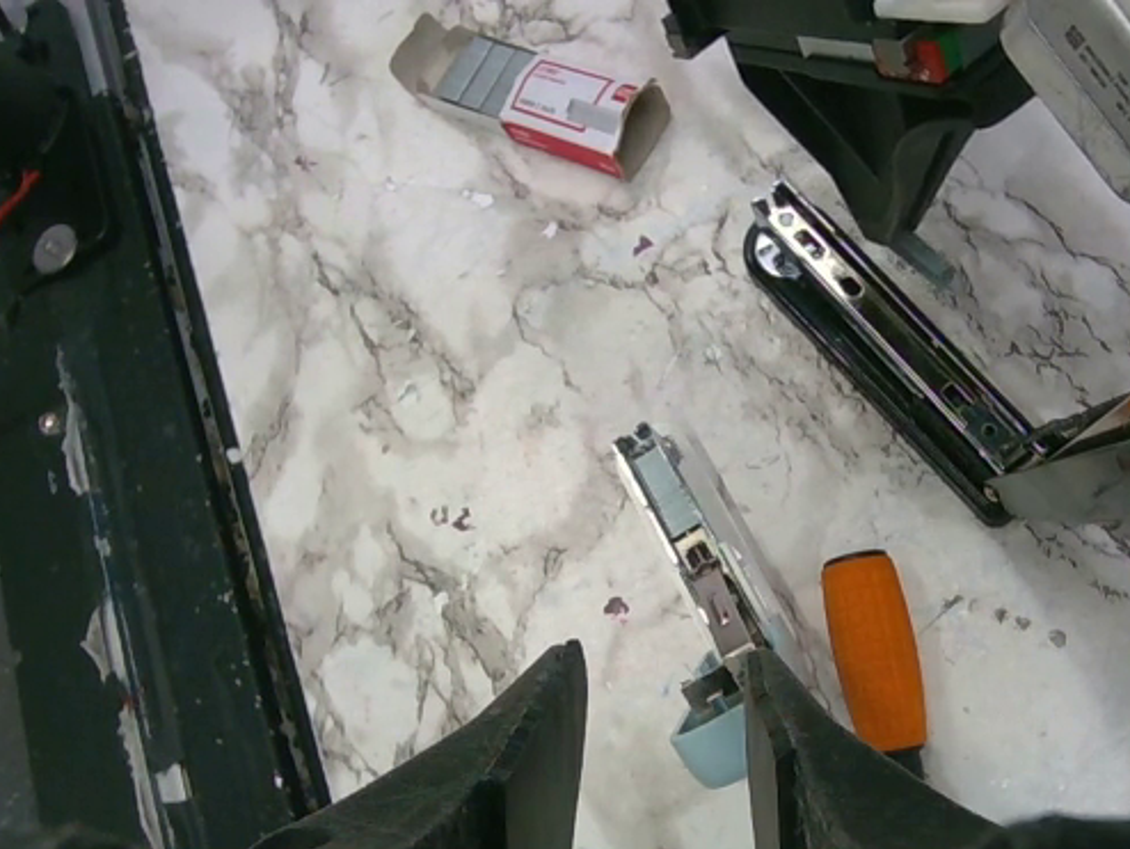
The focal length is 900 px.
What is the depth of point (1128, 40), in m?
0.127
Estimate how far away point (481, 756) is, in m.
0.098
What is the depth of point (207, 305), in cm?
44.3
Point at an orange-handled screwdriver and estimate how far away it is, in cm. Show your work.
Position in the image: (872, 653)
Endpoints: (837, 676), (917, 657)
Size in the image = sqrt((917 - 837)^2 + (676 - 657)^2) = 82 px
Physical size: about 2.6 cm
Distance = focal length * physical size / size in the image = 900 * 2.6 / 82 = 28.5 cm
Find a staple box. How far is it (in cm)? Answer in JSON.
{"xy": [556, 97], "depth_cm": 38.2}
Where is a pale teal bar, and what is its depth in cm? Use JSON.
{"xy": [673, 495], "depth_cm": 31.5}
